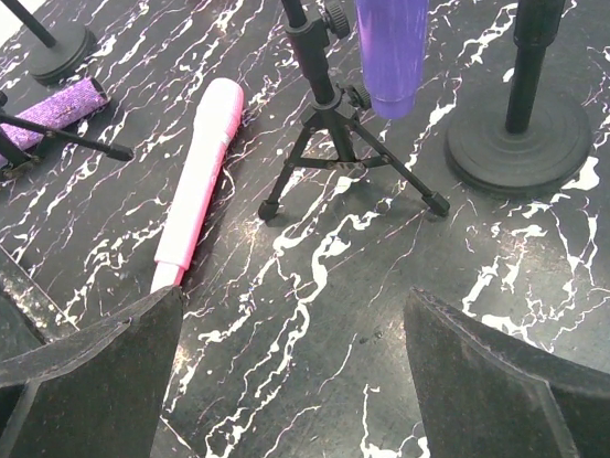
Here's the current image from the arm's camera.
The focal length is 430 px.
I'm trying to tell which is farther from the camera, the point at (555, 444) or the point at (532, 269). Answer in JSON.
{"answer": "point at (532, 269)"}
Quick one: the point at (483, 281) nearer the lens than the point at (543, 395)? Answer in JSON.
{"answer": false}
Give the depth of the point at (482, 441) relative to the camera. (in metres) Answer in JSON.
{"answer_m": 0.086}
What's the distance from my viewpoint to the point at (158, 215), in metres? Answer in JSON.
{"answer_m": 0.447}
